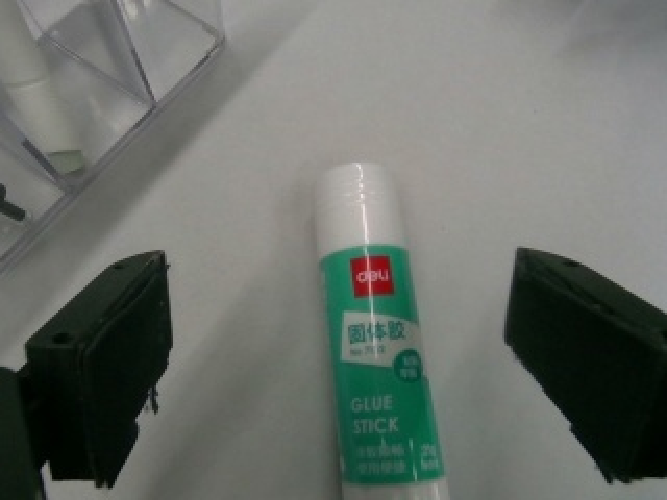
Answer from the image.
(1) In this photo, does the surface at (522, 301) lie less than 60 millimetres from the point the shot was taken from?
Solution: No.
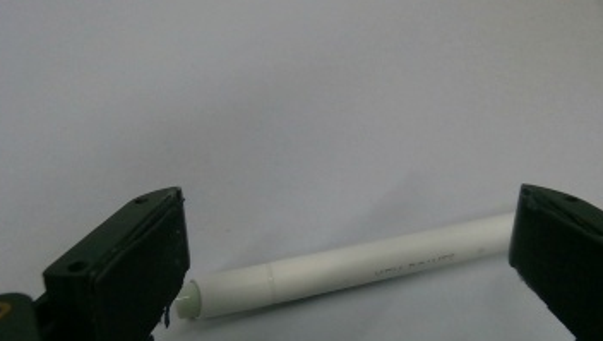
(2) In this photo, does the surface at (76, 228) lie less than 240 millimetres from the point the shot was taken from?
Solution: Yes.
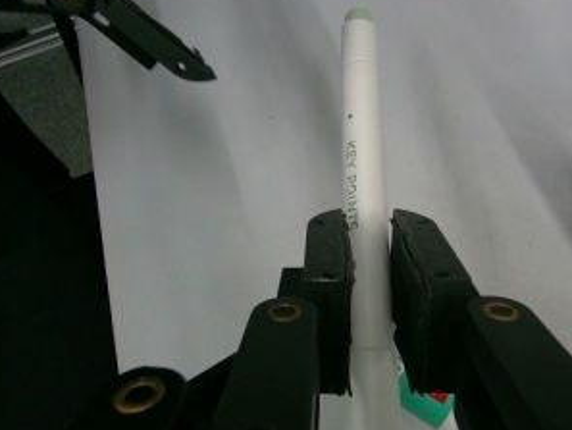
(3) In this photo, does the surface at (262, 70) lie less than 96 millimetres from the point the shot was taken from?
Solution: No.
